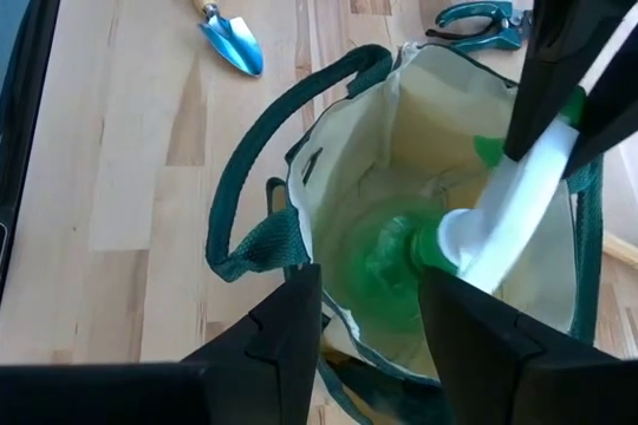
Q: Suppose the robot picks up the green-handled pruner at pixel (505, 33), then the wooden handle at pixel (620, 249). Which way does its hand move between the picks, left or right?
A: Right
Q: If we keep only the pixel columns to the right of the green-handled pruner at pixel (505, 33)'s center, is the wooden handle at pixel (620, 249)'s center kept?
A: Yes
